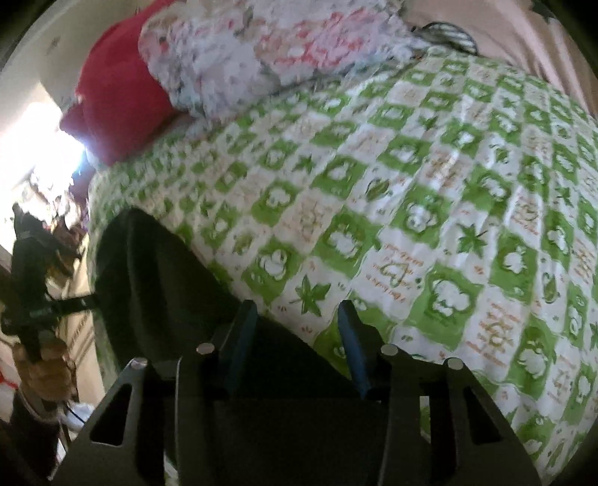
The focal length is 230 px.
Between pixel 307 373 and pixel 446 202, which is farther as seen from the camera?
pixel 446 202

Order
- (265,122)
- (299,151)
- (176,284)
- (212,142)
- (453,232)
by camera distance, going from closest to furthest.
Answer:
(453,232)
(176,284)
(299,151)
(265,122)
(212,142)

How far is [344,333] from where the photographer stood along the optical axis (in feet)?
0.34

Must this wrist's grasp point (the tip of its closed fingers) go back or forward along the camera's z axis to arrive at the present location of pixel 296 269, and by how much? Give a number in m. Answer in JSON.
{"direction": "forward", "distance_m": 0.035}

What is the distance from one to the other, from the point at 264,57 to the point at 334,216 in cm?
26.5

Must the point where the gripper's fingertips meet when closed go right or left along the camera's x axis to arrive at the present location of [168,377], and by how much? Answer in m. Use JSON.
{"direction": "left", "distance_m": 0.049}

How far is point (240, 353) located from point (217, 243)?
0.462 ft

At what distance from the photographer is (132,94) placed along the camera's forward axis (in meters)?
0.25

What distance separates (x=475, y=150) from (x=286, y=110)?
0.796 feet

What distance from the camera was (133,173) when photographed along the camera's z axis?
0.36m

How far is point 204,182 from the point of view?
264 mm

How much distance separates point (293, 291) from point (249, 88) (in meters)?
0.29

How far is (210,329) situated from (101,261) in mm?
191

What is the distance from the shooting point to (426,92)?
0.19 meters

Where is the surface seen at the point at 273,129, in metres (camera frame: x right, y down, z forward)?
(-0.030, -0.147, 0.264)

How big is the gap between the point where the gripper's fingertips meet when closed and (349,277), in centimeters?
4.1

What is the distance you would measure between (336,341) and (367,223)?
8.3cm

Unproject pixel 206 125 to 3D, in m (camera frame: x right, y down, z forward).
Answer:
(-0.158, -0.211, 0.339)

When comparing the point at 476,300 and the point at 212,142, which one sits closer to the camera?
the point at 476,300

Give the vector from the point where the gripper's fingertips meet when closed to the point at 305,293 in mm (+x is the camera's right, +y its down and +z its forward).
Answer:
(4, -5, 24)

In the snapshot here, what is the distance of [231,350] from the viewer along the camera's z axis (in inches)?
3.19

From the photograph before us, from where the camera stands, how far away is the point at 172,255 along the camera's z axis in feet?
0.57

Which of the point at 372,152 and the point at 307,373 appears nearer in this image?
the point at 307,373

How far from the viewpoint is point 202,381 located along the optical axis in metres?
0.06

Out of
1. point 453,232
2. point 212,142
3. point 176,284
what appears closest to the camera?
point 453,232

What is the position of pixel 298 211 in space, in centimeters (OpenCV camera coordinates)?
(0.1, -2.8, 18.7)

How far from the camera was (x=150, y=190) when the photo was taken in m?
0.31
